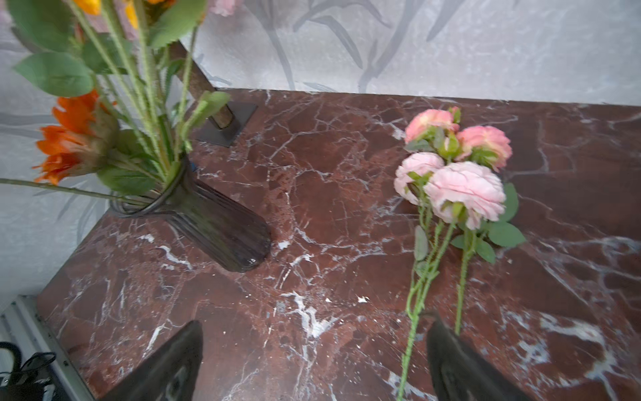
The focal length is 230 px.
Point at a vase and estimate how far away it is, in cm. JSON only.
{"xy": [223, 227], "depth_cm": 31.2}
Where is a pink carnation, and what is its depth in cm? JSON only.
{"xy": [466, 182], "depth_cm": 24.2}
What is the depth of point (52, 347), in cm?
44.8
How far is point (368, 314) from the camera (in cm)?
31.2
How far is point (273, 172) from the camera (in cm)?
49.1
